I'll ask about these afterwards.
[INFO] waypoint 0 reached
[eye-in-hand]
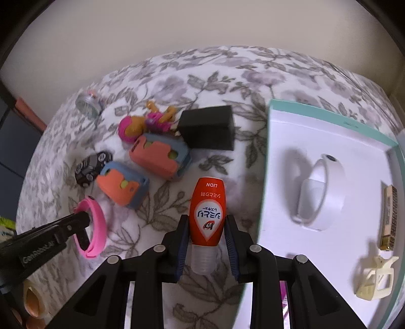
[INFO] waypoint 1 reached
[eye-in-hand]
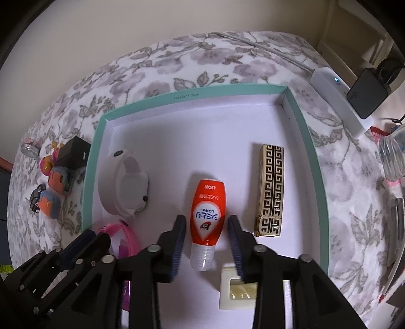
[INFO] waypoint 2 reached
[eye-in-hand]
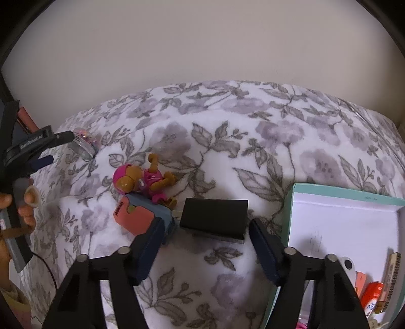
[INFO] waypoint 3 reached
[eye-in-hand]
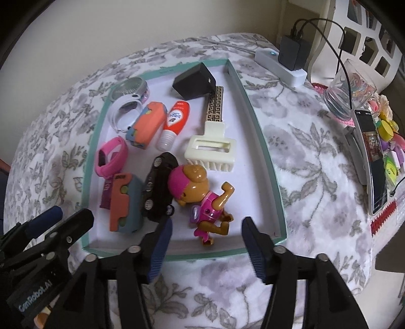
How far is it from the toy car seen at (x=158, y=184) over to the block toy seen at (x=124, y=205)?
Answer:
5.0 centimeters
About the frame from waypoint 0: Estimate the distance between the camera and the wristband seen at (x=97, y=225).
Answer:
12.1 centimeters
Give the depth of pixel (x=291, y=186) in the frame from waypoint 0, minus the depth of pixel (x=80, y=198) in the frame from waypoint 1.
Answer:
-3.5 centimeters
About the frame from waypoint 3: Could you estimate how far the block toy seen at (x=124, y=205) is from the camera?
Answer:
15.5 centimeters
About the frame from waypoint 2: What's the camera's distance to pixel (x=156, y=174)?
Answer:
16.5 centimeters
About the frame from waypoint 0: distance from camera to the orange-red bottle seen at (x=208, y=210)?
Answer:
11.1 centimeters
